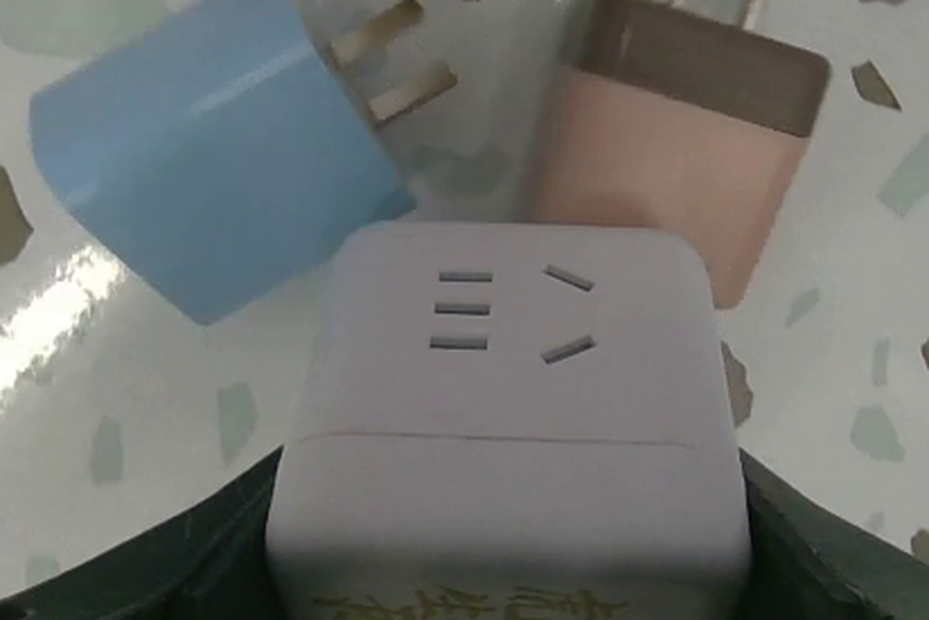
A hand sweeping in sideways from the left side of the frame would come level with which one first, the light blue socket strip or the white cube adapter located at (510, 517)?
(A) the white cube adapter (B) the light blue socket strip
(B) the light blue socket strip

Panning which way, left or right, would carry the light blue socket strip out of view before it ever reaches the centre?
(A) left (B) right
(B) right

